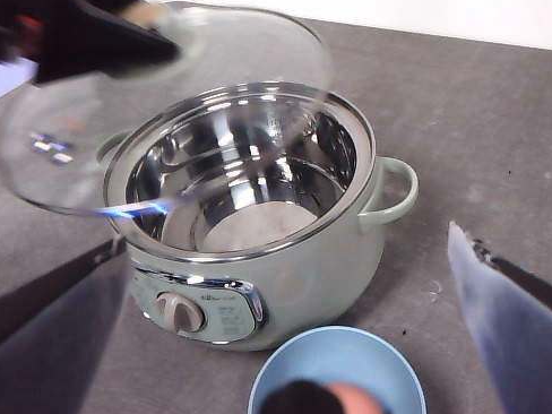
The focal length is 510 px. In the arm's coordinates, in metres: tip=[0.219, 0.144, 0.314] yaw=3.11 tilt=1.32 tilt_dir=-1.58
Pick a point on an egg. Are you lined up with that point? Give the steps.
Egg: pixel (353, 405)
Where the gripper would land, going straight down: below the picture
Error right in the picture ~ 0.023 m
Error up in the picture ~ 0.105 m
Picture right, in the arm's axes = (cos(yaw), sin(yaw)) = (cos(3.11), sin(3.11)) = (-1.000, 0.032)
Picture up, in the arm's axes = (-sin(yaw), cos(yaw)) = (-0.032, -1.000)
Move = error right * picture right + error up * picture up = 0.023 * (-1.000, 0.032) + 0.105 * (-0.032, -1.000) = (-0.026, -0.104) m
Goal = tip + move = (0.219, 0.144) + (-0.026, -0.104) = (0.193, 0.040) m
Distance to move = sqrt((-0.026)**2 + (-0.104)**2) = 0.107 m
Lined up (within 0.02 m)? 0.107 >= 0.02, so no
